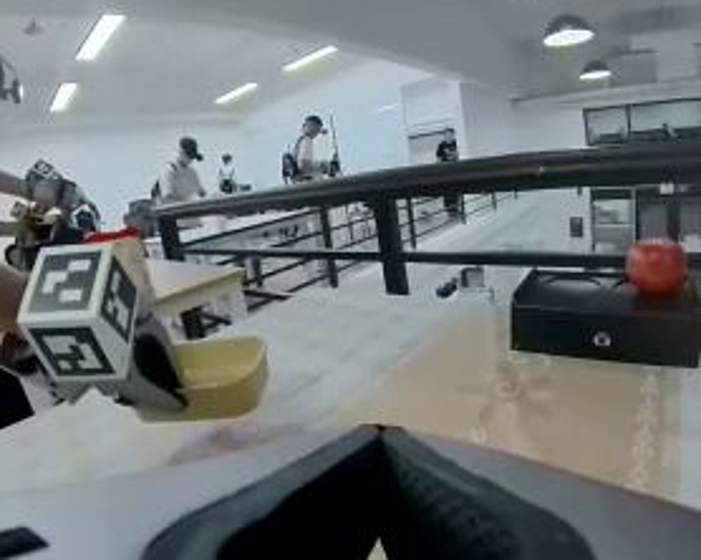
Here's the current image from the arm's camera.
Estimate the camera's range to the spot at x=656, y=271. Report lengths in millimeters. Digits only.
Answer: 407
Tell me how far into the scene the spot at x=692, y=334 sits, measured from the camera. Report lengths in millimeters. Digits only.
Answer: 353
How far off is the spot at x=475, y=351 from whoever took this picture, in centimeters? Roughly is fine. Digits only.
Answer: 53
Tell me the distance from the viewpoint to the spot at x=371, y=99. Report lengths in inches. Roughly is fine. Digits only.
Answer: 215
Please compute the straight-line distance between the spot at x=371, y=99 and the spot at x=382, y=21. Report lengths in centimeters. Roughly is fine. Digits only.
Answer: 236
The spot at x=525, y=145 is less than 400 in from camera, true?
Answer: yep
